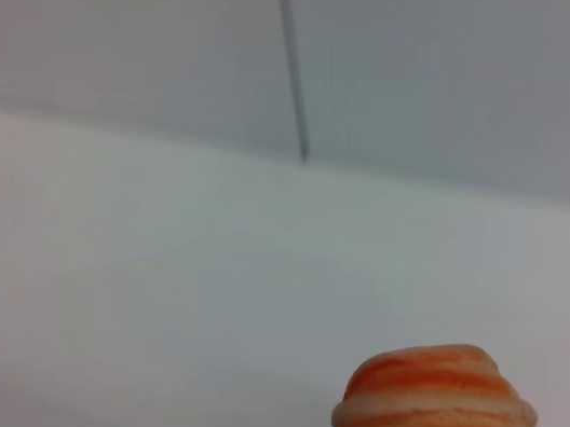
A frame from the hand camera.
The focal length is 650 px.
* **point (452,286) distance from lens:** 403 millimeters.
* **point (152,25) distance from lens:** 426 millimeters.
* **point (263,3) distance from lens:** 383 millimeters.
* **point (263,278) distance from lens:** 420 millimeters.
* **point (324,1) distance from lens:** 365 millimeters.
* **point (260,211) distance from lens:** 460 millimeters.
